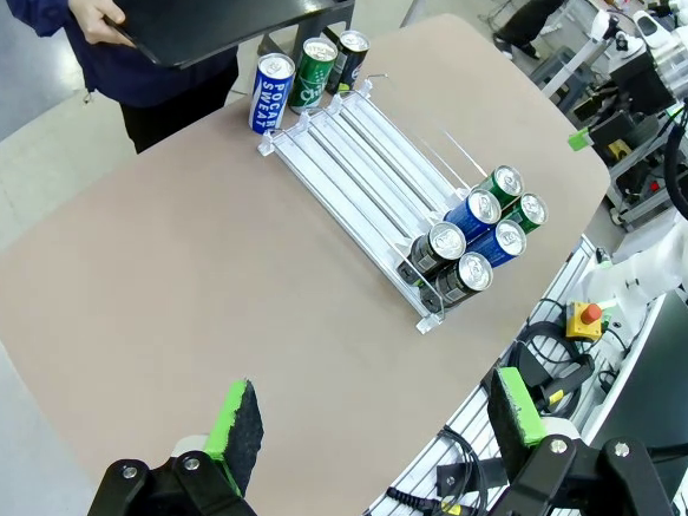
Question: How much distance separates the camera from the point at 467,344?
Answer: 63.1 cm from the camera.

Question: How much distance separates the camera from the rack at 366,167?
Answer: 68.6 cm from the camera.

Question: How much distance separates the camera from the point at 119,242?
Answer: 53.2 cm from the camera.

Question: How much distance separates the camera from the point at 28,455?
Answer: 100.9 cm from the camera.

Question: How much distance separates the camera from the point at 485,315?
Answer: 65.8 cm from the camera.

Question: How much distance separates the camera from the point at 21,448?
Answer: 100.8 cm from the camera.

